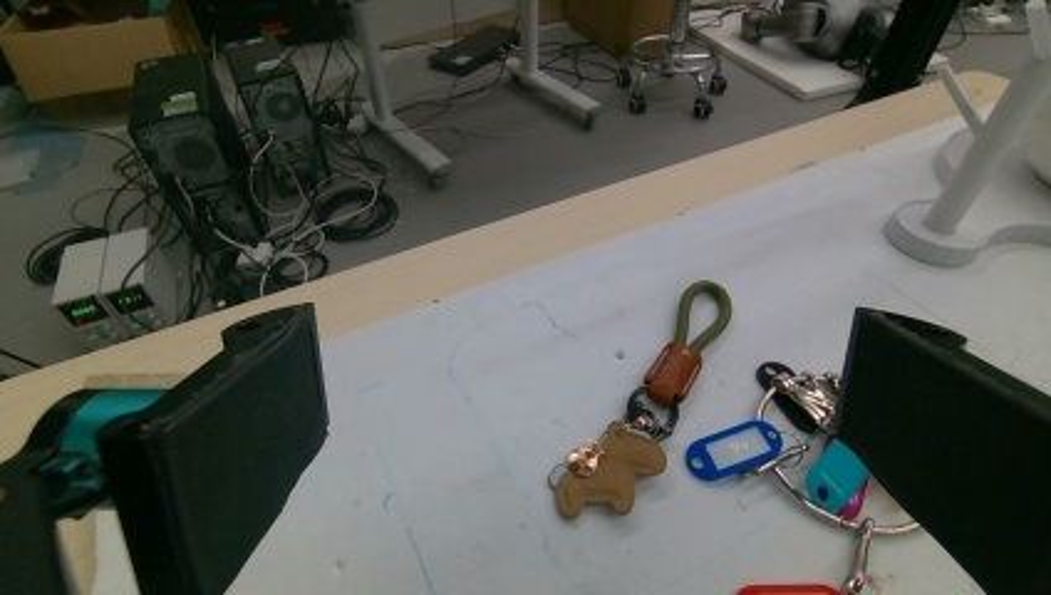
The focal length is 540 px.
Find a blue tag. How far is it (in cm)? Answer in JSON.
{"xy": [727, 452], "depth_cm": 26.5}
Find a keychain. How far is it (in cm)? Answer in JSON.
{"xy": [593, 479], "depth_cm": 25.4}
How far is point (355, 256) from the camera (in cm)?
132.5
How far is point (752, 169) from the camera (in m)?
0.488
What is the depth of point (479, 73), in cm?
207.8
